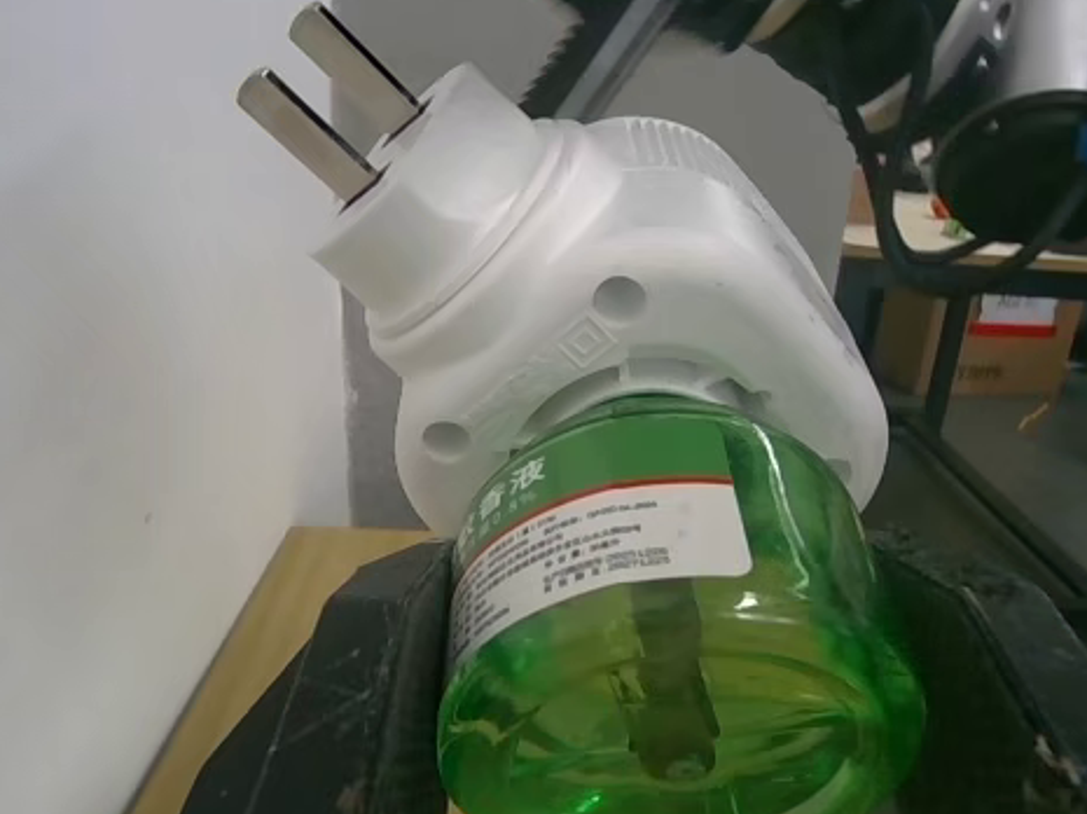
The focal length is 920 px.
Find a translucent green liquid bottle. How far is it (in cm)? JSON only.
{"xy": [618, 560], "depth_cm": 7.0}
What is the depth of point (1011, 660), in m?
0.065
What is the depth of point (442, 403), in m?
0.099
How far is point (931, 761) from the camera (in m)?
0.075
